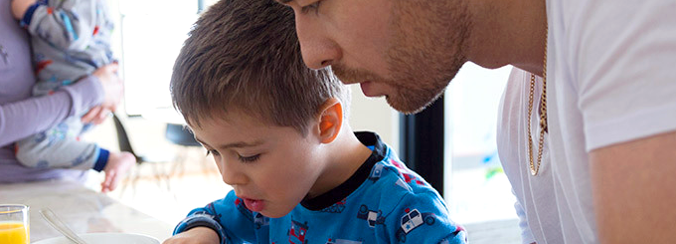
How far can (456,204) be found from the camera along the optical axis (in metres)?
3.65

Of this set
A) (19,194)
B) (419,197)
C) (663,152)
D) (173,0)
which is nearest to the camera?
(663,152)

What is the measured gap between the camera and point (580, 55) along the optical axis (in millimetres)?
698

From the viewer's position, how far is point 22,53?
6.68 feet

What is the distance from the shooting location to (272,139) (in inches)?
48.8

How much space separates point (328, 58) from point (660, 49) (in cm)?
42

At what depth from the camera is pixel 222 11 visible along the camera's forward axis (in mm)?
1317

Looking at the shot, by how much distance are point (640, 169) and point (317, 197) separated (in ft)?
2.30

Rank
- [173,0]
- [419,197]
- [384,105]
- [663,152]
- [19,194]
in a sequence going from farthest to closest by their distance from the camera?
[173,0], [384,105], [19,194], [419,197], [663,152]

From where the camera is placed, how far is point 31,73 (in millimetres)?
2072

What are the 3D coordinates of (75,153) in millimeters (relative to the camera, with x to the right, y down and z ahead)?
(-689, 83, 2171)

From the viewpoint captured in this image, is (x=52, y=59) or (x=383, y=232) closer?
(x=383, y=232)

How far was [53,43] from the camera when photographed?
2.13 m

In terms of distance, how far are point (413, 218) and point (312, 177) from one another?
7.3 inches

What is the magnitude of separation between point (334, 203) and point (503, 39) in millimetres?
430

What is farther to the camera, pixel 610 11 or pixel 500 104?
pixel 500 104

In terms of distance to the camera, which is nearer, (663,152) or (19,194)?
(663,152)

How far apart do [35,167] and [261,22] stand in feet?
3.56

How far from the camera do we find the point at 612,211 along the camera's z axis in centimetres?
65

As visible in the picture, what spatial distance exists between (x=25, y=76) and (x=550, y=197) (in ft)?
4.72

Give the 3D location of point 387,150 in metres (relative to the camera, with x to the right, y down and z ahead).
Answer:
(0.08, 0.05, 1.32)

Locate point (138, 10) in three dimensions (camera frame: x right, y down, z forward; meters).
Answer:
(-1.99, -1.11, 8.29)

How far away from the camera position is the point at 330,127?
50.4 inches
